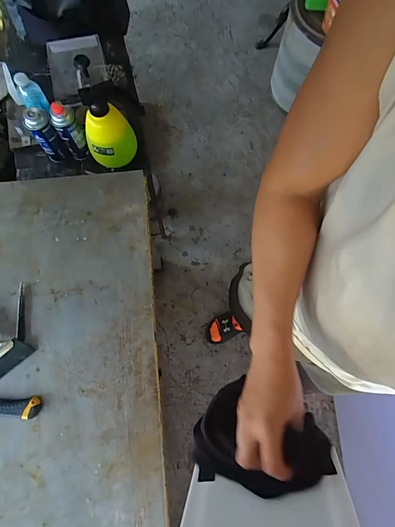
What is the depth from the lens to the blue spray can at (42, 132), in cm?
90.6
